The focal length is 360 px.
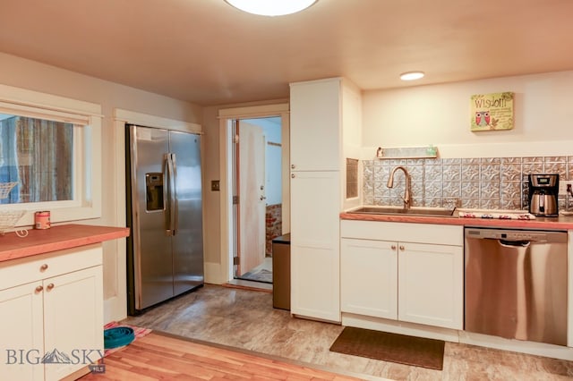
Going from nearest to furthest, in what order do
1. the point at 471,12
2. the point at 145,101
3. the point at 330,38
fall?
the point at 471,12 → the point at 330,38 → the point at 145,101

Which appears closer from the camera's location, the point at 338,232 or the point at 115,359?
the point at 115,359

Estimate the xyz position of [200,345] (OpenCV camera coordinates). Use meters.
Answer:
(-0.63, 1.13, 2.64)

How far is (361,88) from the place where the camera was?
344 centimetres

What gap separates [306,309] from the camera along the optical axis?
314 centimetres

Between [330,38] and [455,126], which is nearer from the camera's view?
[330,38]

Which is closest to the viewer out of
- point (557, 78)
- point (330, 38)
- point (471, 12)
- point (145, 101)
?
point (471, 12)

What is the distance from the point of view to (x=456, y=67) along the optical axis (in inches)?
108

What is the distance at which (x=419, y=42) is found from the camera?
222 centimetres

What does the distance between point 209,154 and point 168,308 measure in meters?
1.74

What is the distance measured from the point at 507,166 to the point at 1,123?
385cm

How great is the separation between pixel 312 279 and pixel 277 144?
3175 millimetres

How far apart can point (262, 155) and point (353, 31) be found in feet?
9.83

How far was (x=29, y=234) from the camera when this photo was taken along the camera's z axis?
7.29 ft

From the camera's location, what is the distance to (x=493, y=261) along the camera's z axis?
2549 millimetres

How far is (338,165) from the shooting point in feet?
9.80

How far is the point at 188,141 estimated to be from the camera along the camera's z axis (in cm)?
382

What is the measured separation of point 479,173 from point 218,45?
241cm

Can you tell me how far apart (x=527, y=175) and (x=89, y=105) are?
3.64 m

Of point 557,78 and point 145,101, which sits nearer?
point 557,78

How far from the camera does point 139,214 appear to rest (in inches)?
129

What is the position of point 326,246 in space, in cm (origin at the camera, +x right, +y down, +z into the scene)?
(34, 47, 306)

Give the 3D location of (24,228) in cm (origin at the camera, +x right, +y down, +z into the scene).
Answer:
(-179, 26, 248)
